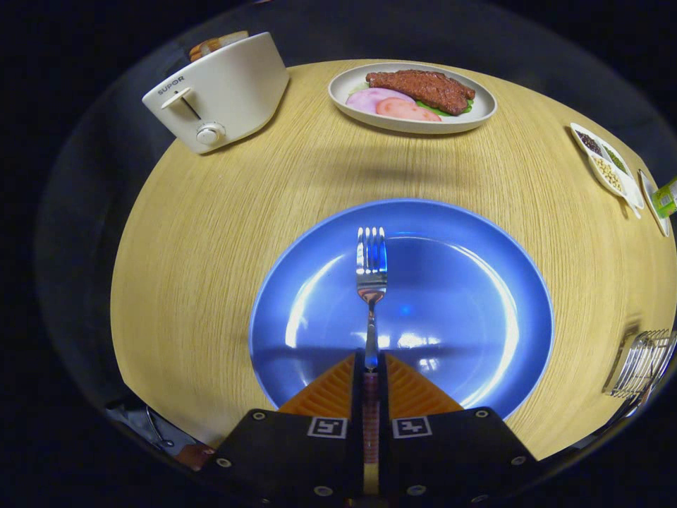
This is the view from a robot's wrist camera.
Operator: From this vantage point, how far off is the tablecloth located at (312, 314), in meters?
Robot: Not in the image
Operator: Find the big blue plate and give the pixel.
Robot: (463, 297)
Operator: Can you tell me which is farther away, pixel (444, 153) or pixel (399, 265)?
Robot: pixel (444, 153)
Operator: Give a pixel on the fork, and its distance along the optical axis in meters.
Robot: (370, 281), 0.148 m
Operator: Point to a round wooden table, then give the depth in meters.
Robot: (232, 212), 0.208 m
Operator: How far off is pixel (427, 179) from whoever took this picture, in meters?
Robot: 0.178
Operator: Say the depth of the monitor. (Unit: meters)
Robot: Not in frame
